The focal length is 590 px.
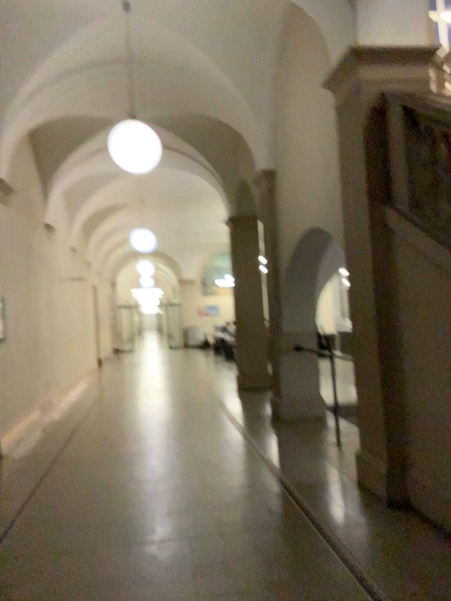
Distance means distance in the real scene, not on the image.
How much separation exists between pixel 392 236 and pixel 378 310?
1.81 ft

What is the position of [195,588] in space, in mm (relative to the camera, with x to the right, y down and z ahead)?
(-158, 1506, 3097)

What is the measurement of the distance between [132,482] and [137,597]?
2004 mm

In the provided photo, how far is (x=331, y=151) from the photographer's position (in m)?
4.97

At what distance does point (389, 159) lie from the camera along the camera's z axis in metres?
4.21

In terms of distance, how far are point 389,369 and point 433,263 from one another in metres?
0.95

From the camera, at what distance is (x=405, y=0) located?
4261 mm

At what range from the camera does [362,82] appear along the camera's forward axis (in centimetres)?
446

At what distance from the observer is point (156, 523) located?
409 centimetres

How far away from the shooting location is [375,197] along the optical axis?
14.3 ft

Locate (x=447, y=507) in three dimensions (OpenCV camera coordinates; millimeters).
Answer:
(1342, 1251, 3588)

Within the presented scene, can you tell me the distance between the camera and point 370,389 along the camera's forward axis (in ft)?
14.3

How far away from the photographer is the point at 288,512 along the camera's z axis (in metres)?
4.20

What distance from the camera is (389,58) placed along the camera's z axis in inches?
169

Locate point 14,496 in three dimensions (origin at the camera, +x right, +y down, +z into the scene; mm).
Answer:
(-1712, 1586, 4795)

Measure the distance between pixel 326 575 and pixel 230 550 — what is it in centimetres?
64

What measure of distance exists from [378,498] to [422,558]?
1.05 meters
